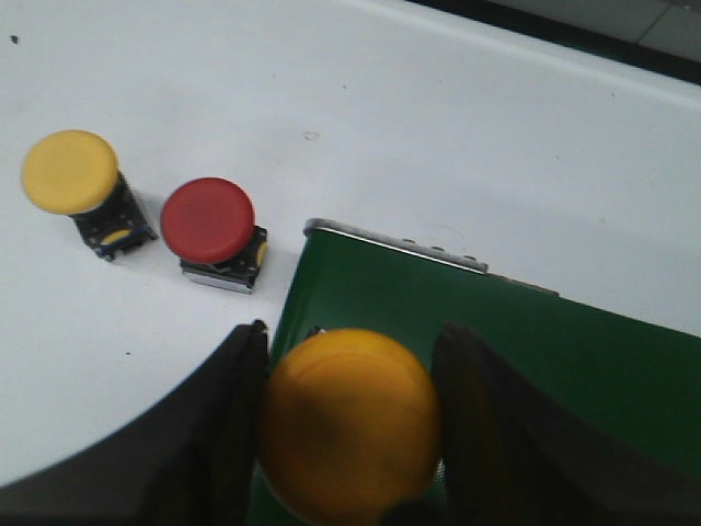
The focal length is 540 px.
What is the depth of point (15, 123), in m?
0.310
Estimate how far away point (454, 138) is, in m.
0.329
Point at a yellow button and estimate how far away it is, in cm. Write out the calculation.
Location: (69, 170)
Endpoints: (70, 130), (70, 214)
Size in the image = 214 - 130 = 84 px
True size ≈ 3.7 cm
Depth = focal length * true size / size in the image = 540 * 3.7 / 84 = 23.8 cm
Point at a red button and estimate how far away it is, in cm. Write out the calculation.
Location: (208, 218)
Endpoints: (161, 220), (253, 220)
Size in the image = 253 - 161 = 92 px
True size ≈ 3.7 cm
Depth = focal length * true size / size in the image = 540 * 3.7 / 92 = 21.7 cm
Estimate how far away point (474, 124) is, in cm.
33.3
